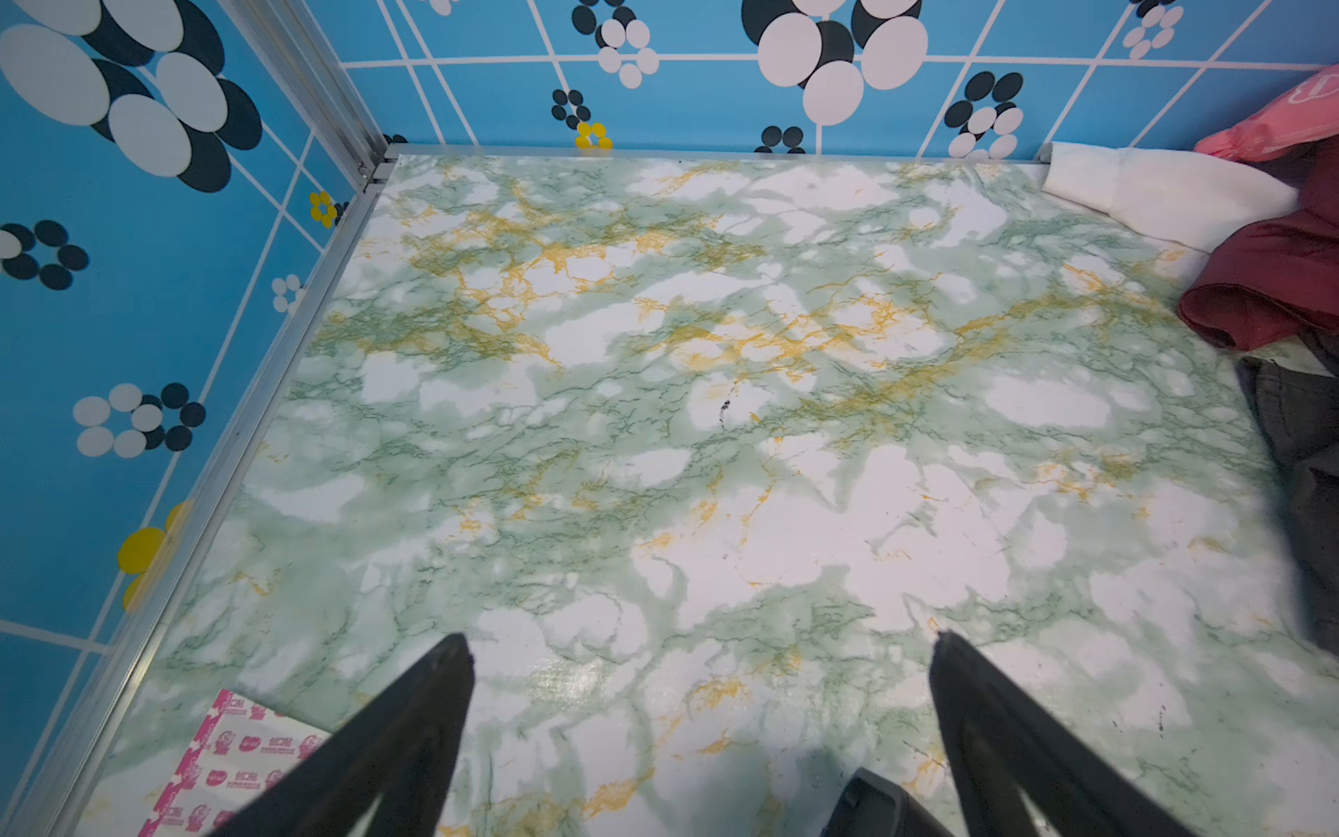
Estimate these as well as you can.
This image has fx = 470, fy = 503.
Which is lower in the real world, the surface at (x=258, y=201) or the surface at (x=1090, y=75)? surface at (x=258, y=201)
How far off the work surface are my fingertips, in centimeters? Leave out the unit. 18.9
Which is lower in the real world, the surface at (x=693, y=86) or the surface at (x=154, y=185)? surface at (x=693, y=86)
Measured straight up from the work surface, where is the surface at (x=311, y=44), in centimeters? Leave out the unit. 7.7
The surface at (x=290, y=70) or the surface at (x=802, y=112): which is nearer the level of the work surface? surface at (x=802, y=112)
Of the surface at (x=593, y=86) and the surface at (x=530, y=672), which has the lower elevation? surface at (x=530, y=672)
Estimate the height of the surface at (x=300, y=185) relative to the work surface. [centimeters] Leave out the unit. 0.0
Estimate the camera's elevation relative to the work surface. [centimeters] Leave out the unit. 29.6
